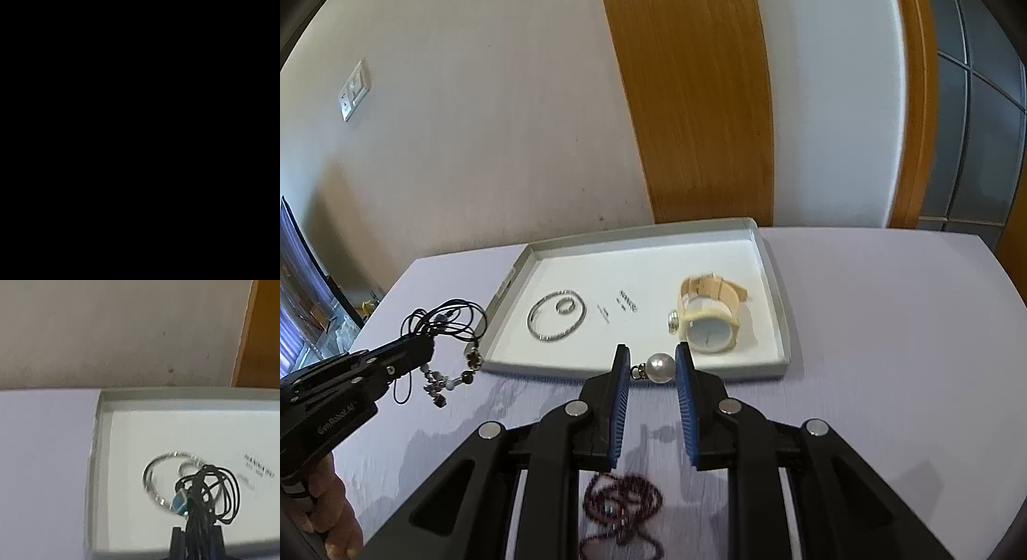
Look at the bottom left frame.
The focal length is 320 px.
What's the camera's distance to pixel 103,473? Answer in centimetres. 28.7 cm
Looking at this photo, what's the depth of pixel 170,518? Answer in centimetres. 24.7 cm
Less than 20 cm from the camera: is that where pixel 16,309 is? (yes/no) No
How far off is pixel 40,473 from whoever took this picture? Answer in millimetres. 289 mm
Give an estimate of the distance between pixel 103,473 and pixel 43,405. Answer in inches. 5.3 in
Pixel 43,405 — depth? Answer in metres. 0.372 m
